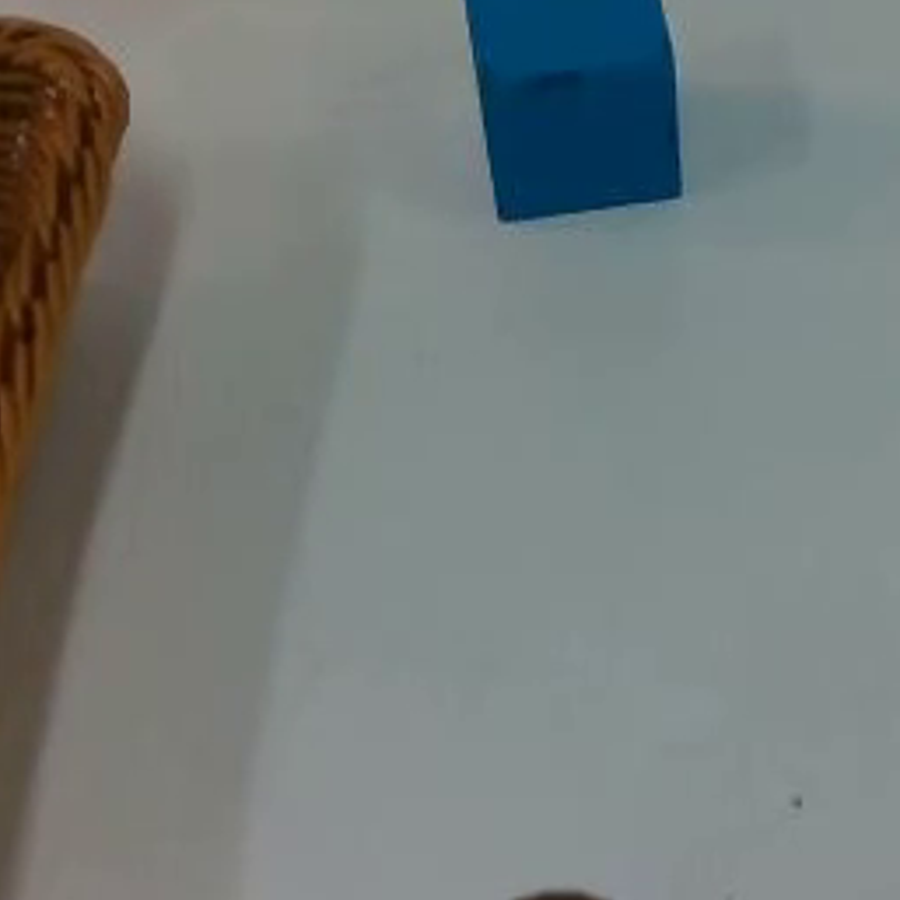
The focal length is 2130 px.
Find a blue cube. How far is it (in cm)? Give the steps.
Location: (565, 22)
Edges: (481, 92), (675, 64)
Apparent size = √((675 - 481)² + (92 - 64)²) = 196 px
Actual size ≈ 4.8 cm
Distance from the camera = focal length · actual size / apparent size = 2130 · 4.8 / 196 = 52.2 cm
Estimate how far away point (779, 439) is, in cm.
51.4
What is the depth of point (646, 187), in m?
0.563
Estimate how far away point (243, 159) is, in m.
0.586
